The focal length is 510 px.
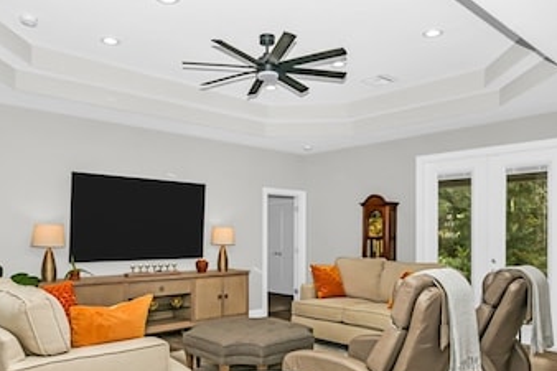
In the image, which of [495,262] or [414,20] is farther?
[495,262]

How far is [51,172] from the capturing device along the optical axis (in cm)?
579

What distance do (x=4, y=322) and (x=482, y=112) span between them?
5081 millimetres

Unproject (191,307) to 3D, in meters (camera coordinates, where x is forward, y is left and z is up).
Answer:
(6.42, 1.11, -1.57)

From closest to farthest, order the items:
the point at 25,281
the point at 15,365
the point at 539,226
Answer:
the point at 15,365 < the point at 25,281 < the point at 539,226

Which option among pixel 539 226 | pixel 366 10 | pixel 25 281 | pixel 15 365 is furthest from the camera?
pixel 539 226

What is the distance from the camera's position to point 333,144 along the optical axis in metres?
7.61

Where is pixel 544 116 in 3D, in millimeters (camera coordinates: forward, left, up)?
(5885, -2979, 752)

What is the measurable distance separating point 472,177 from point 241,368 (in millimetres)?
3818

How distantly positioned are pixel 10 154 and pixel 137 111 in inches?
55.3

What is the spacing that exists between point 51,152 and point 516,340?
198 inches

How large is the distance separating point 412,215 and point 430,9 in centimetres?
354

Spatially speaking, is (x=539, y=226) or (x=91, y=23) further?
(x=539, y=226)

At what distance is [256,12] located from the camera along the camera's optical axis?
4.03 meters

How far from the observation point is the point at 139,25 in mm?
4352

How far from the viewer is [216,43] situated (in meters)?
3.61

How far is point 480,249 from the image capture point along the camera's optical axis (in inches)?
248

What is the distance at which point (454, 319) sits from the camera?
8.34 feet

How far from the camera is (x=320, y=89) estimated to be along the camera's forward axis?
631 cm

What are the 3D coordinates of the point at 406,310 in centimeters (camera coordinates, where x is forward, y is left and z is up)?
(250, -63, -63)

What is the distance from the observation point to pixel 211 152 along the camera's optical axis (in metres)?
7.36

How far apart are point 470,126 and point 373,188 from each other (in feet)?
5.61

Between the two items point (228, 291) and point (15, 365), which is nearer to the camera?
point (15, 365)
